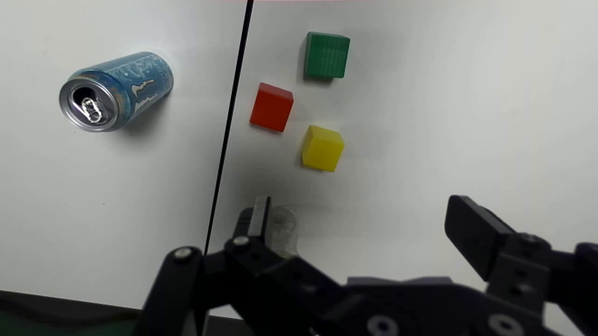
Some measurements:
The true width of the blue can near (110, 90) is 6.8 cm.
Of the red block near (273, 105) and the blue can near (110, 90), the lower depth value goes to the blue can.
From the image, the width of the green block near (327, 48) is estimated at 5.3 cm.
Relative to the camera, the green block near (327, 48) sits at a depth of 40.5 cm.
